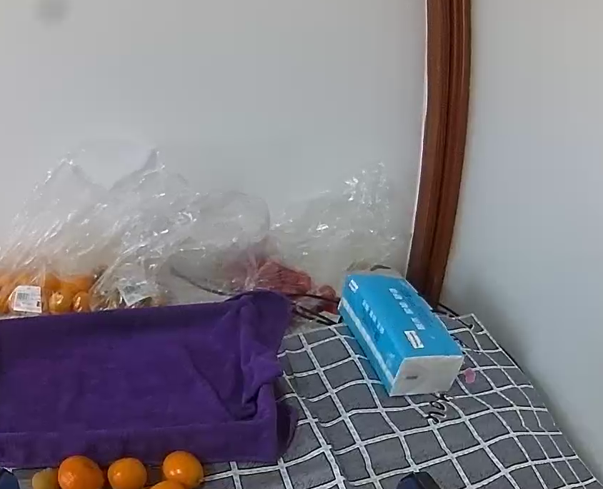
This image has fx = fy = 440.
(1) Determine whether the blue tissue pack near (403,332) is positioned farther from the camera than the checked cloth near (450,459).
[a] No [b] Yes
Solution: [b] Yes
(2) Determine whether the purple towel-lined tray near (122,373) is positioned farther from the camera than the spot at (116,290).
[a] No [b] Yes
Solution: [a] No
(3) Determine whether the spot at (439,227) is positioned farther from the camera than the spot at (173,382).
[a] Yes [b] No
Solution: [a] Yes
(4) i need the depth for the spot at (535,212)
[a] 1162 millimeters [b] 2495 millimeters [c] 541 millimeters
Solution: [c] 541 millimeters
(5) What is the direct line distance between the blue tissue pack near (403,332) and the spot at (116,290)?
[a] 546 millimeters [b] 358 millimeters [c] 234 millimeters [d] 832 millimeters
Solution: [b] 358 millimeters
(6) Need depth of the spot at (181,303) from the camera.
[a] 1035 millimeters [b] 557 millimeters
Solution: [b] 557 millimeters
